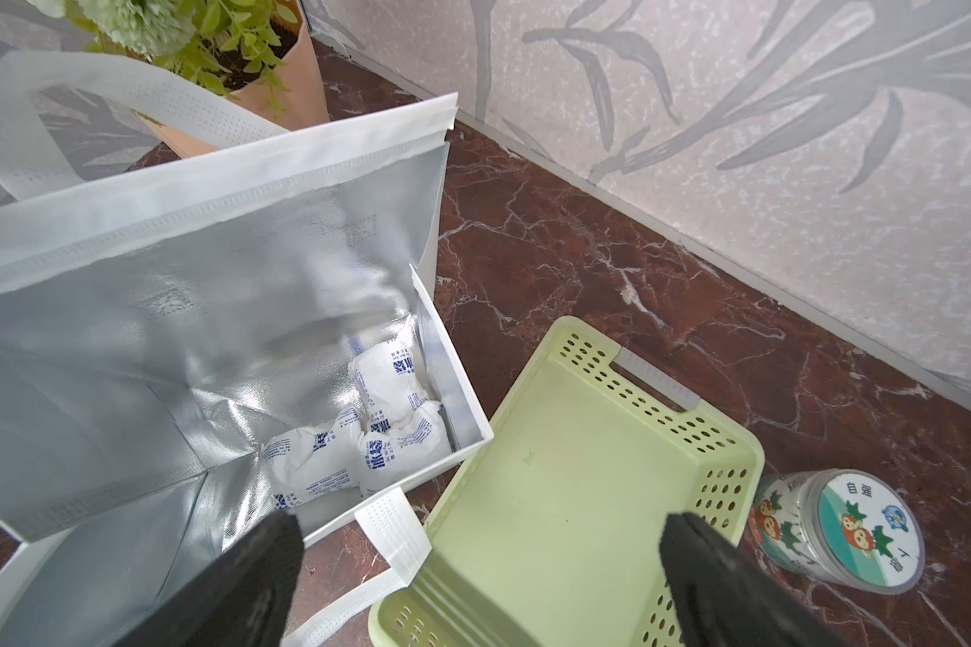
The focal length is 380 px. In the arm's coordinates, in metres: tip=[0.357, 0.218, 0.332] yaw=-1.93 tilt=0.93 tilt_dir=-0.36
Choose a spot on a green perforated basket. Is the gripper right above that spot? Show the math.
Green perforated basket: at (544, 524)
Where the gripper would land: (480, 517)
Offset right in the picture ≈ 0.063 m
Offset up in the picture ≈ -0.006 m
Picture right, in the arm's axes = (cos(yaw), sin(yaw)) = (cos(-1.93), sin(-1.93)) = (-0.352, -0.936)
Picture up, in the arm's axes = (-sin(yaw), cos(yaw)) = (0.936, -0.352)
Move = offset right · picture right + offset up · picture up = 0.063 · (-0.352, -0.936) + (-0.006) · (0.936, -0.352) = (-0.028, -0.057) m
Goal = tip + move = (0.357, 0.218) + (-0.028, -0.057) = (0.329, 0.161) m
Length of the move = √((-0.028)² + (-0.057)²) = 0.064 m
Lined up (within 0.02 m)? 0.064 ≥ 0.02, so no
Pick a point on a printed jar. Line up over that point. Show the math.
Printed jar: at (832, 524)
Where the gripper would land: (480, 517)
Offset right in the picture ≈ 0.285 m
Offset up in the picture ≈ -0.003 m
Picture right, in the arm's axes = (cos(yaw), sin(yaw)) = (cos(-1.93), sin(-1.93)) = (-0.352, -0.936)
Picture up, in the arm's axes = (-sin(yaw), cos(yaw)) = (0.936, -0.352)
Move = offset right · picture right + offset up · picture up = 0.285 · (-0.352, -0.936) + (-0.003) · (0.936, -0.352) = (-0.103, -0.266) m
Goal = tip + move = (0.357, 0.218) + (-0.103, -0.266) = (0.254, -0.048) m
Length of the move = √((-0.103)² + (-0.266)²) = 0.285 m
Lined up before moving (within 0.02 m)? 0.285 ≥ 0.02, so no
